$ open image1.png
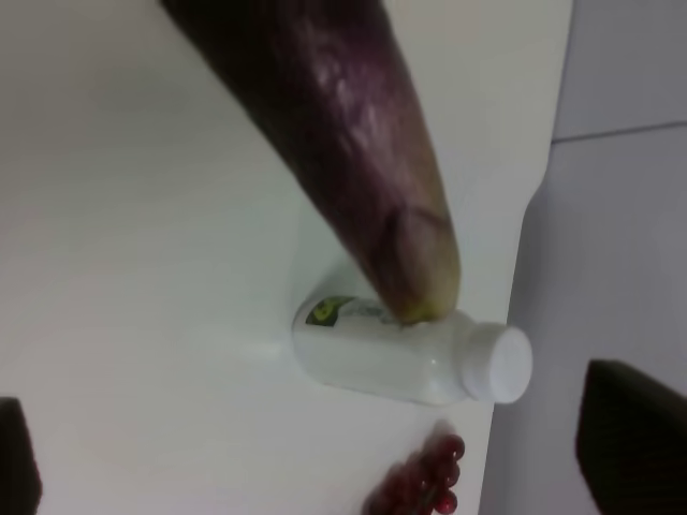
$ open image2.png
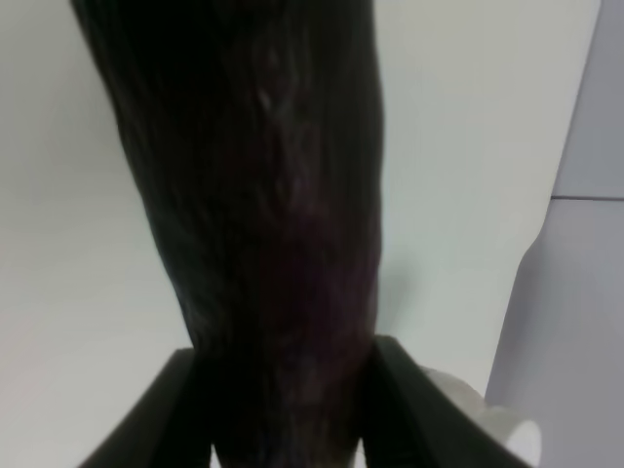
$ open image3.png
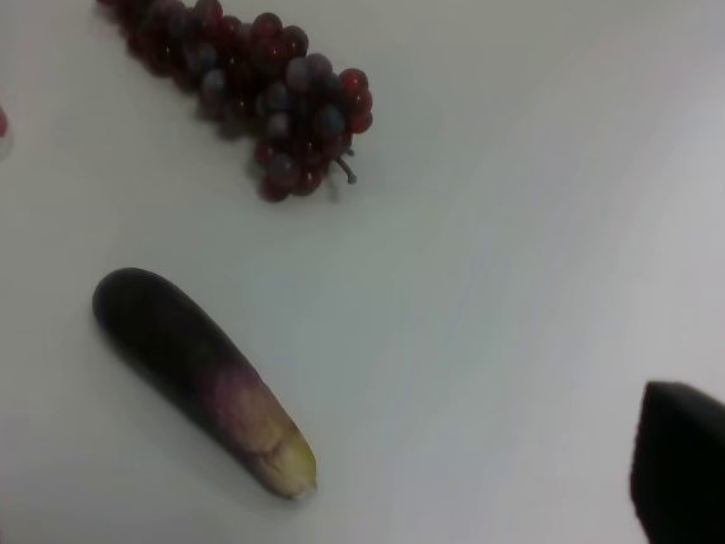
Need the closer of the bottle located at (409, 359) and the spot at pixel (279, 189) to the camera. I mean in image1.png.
The bottle located at (409, 359).
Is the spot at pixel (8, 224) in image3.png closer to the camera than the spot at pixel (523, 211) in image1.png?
Yep.
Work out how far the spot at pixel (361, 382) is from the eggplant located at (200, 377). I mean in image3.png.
84 millimetres.
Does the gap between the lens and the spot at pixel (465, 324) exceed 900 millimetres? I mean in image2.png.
Nope.
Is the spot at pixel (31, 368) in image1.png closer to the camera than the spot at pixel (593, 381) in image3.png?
Yep.
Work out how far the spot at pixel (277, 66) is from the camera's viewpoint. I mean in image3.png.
442 millimetres.
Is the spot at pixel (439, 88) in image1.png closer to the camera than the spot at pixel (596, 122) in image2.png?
Yep.
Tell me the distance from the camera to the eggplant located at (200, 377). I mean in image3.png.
379 millimetres.
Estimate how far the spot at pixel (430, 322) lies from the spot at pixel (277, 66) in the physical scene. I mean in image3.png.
167 millimetres.
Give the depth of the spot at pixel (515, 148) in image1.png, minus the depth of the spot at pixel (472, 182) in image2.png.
102 millimetres.
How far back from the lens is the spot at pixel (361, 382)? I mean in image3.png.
410 millimetres.
